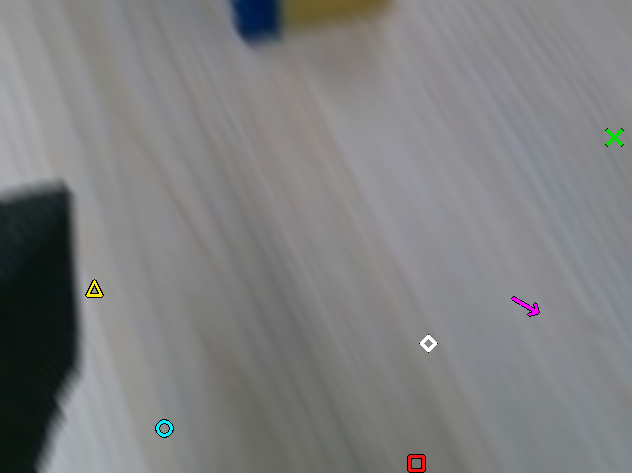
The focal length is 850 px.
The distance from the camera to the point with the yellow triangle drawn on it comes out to 0.164 m.
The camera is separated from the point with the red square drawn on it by 0.156 m.
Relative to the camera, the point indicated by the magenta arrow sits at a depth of 0.164 m.
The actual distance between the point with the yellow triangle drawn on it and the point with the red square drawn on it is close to 0.069 m.
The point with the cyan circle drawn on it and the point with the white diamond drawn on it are 0.051 m apart.
